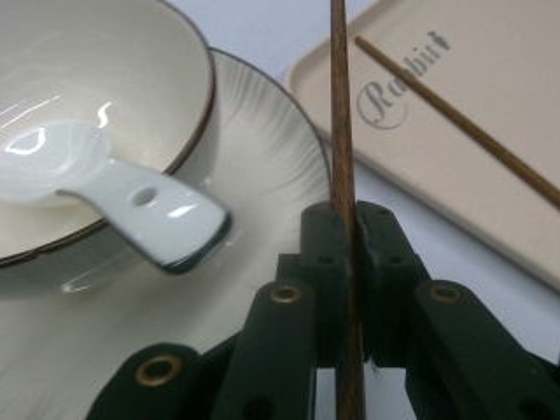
The distance between the lens and the tray at pixel x=550, y=97 is 22.4 centimeters.
Measured from the camera, the spot at pixel x=226, y=277 is 15.7 centimeters away.
The chopstick at pixel x=515, y=165 has a depth from the camera of 19.5 centimeters.
Comparing how far the white spoon at pixel x=102, y=179 and the spot at pixel x=392, y=100 are from the camera, the nearer is the white spoon at pixel x=102, y=179.
A string stretched from the white spoon at pixel x=102, y=179 to the tray at pixel x=550, y=97 would measure 25.5 centimeters.
Of the spot at pixel x=469, y=231 and the spot at pixel x=86, y=345, nearest the camera position is the spot at pixel x=86, y=345.
The depth of the spot at pixel x=39, y=275 exceeds that of the spot at pixel x=461, y=312 by 3.5 centimeters.
